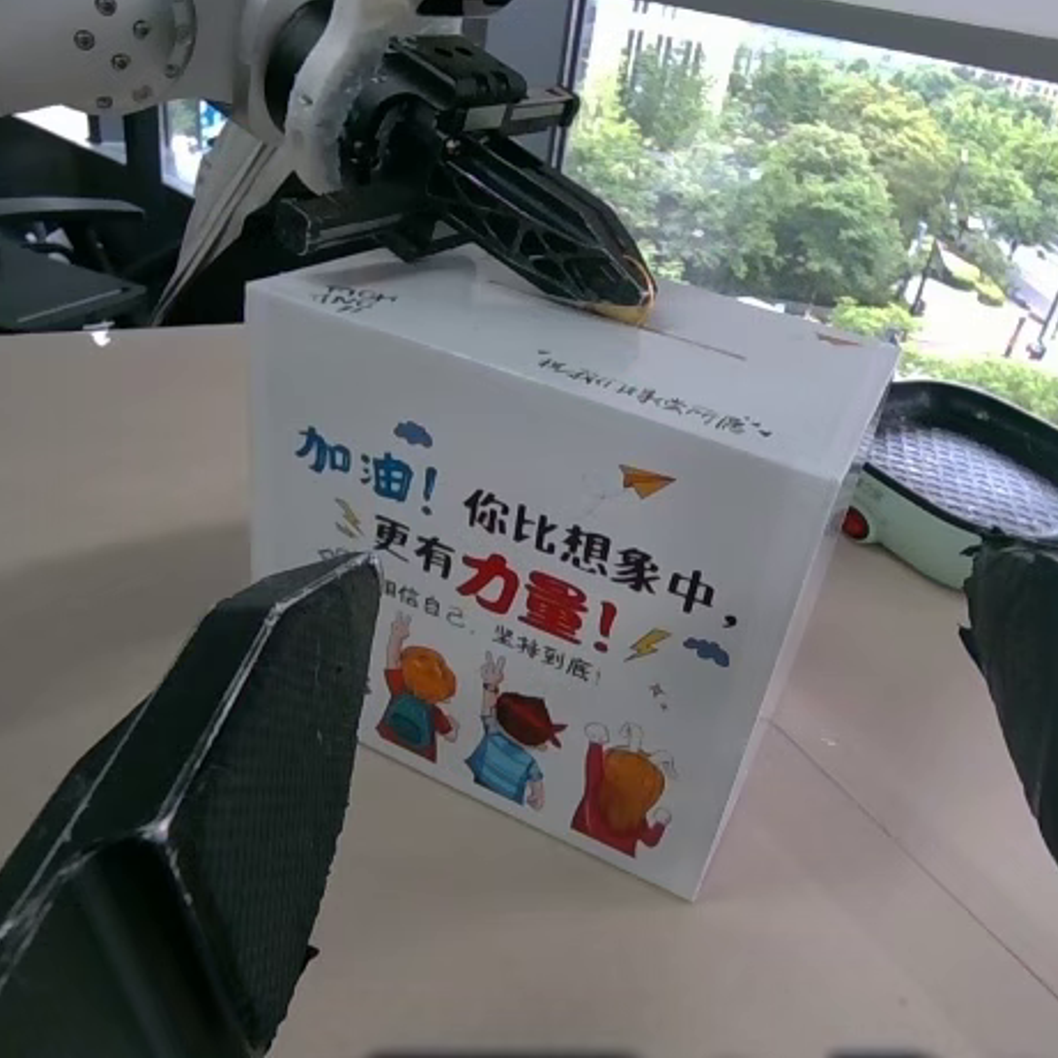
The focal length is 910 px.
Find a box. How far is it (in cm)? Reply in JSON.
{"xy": [596, 504], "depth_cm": 23.5}
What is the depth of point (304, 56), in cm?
29.8
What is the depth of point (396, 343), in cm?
25.0
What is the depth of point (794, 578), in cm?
21.6
